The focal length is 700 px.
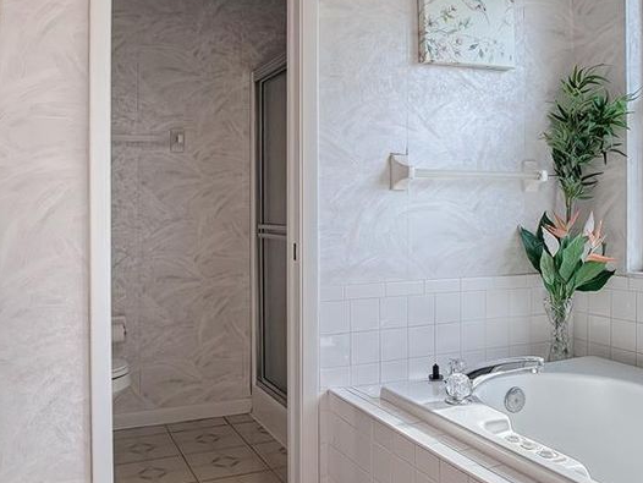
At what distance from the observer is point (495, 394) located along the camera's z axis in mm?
2273

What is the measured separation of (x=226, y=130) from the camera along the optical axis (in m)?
3.87

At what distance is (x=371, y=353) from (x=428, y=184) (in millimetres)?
661

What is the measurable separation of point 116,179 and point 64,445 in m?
1.81

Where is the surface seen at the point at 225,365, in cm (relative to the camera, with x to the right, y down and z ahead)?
(-53, 69, 390)

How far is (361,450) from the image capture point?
219 centimetres

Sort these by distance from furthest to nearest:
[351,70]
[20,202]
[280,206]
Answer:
[280,206] > [351,70] > [20,202]

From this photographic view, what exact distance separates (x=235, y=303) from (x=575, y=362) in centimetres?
199

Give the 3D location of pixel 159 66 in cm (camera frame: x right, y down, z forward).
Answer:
(-85, -92, 373)

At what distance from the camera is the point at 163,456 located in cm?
325

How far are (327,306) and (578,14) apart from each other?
1.59 m

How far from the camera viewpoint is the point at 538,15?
2.77 meters

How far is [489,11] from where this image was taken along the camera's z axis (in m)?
2.64

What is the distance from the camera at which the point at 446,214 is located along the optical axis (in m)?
2.62

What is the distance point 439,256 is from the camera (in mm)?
2610

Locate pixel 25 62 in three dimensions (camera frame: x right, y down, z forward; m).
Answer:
(-0.85, -0.51, 2.06)

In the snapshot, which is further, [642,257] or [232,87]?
[232,87]

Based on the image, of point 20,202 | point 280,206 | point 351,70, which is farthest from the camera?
point 280,206

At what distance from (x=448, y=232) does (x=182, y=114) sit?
5.92ft

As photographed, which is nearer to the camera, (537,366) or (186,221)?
(537,366)

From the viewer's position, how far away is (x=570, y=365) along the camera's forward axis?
2485 mm

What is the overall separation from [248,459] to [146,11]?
2.31 m

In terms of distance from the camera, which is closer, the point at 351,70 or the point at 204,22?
the point at 351,70
